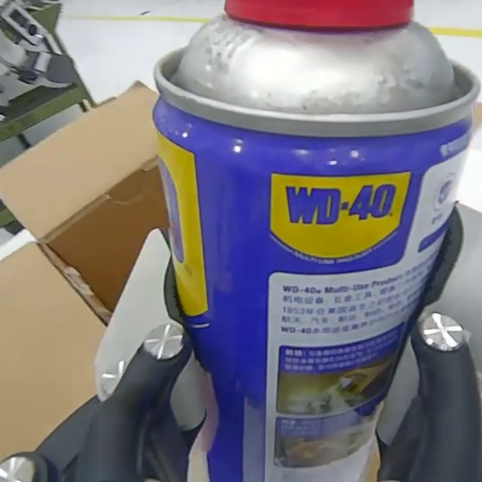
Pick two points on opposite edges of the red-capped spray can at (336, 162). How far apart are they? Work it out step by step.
Real size ~ 5.5 cm
Edge pixels: (159, 162), (464, 162)
Size in pixels = 464 - 159 = 305 px
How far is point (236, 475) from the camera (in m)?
0.113
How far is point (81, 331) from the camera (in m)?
0.325
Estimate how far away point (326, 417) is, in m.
0.098
